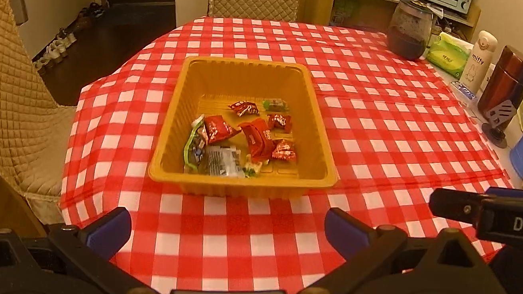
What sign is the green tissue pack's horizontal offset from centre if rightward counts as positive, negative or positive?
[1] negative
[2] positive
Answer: 2
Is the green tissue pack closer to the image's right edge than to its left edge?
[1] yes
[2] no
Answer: 1
